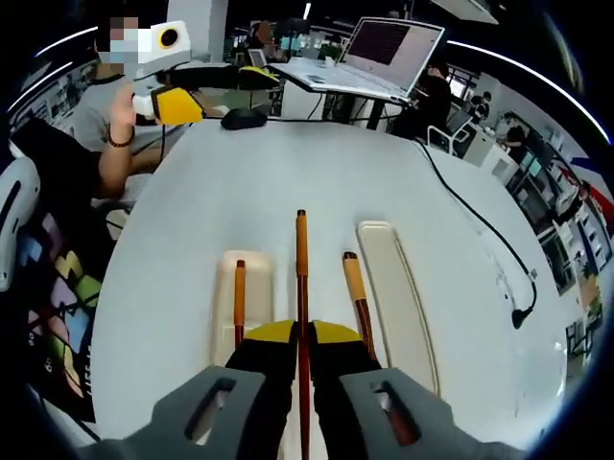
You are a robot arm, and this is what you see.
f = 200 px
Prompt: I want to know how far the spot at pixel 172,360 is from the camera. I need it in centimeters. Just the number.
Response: 11.7

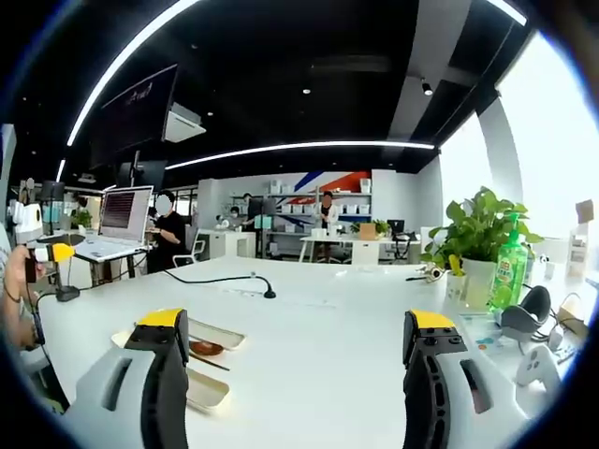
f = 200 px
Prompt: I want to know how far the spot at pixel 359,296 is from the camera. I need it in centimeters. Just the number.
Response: 57.4

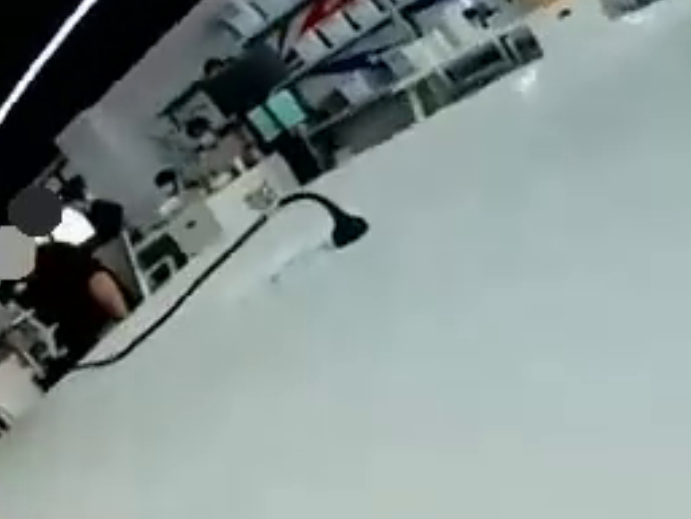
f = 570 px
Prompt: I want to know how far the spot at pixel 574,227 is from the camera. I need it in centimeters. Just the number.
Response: 23.0

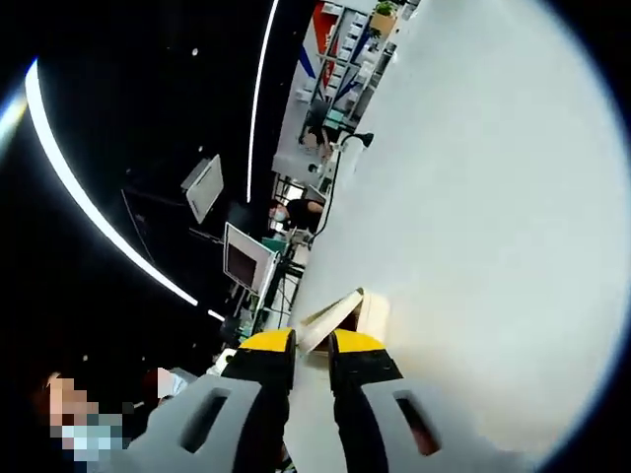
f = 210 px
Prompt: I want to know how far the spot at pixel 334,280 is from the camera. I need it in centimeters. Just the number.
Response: 32.8

